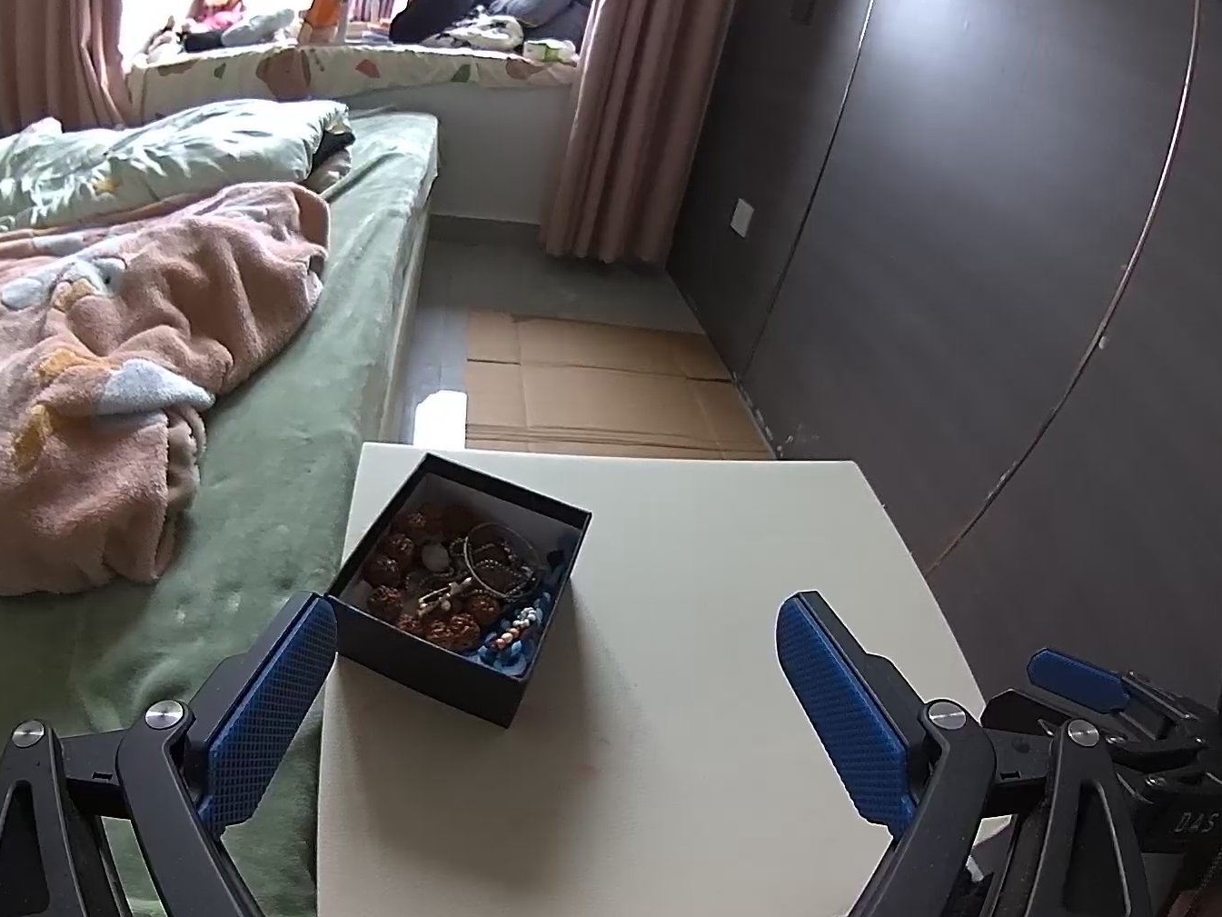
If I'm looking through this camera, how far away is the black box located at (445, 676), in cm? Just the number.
24.4
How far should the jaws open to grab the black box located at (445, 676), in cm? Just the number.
10.8
